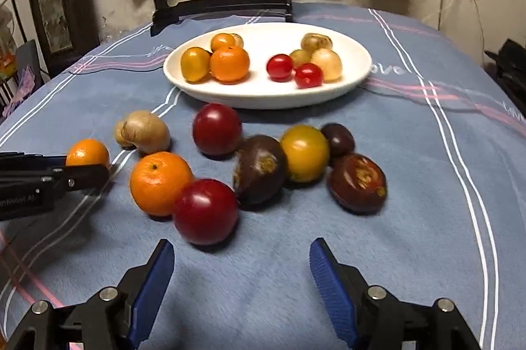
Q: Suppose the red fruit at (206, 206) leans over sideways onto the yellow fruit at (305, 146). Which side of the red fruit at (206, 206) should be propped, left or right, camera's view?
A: right
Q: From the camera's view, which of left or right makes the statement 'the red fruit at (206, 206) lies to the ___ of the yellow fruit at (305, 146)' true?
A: left
